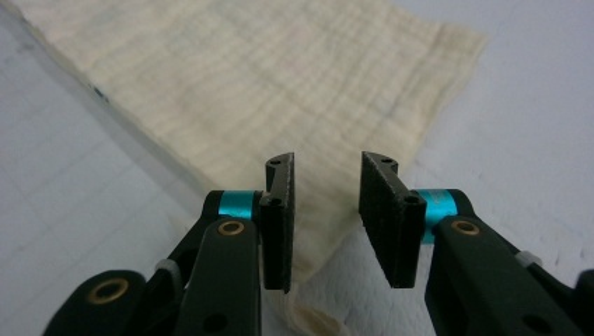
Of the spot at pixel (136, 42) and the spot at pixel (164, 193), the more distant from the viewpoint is the spot at pixel (136, 42).
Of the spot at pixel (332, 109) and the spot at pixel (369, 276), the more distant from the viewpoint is the spot at pixel (332, 109).
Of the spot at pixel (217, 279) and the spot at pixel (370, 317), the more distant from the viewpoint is the spot at pixel (370, 317).
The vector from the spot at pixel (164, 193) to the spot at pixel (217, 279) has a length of 3.1 inches.
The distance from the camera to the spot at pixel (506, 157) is 5.1 inches.
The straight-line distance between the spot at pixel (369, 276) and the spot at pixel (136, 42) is 6.4 inches.
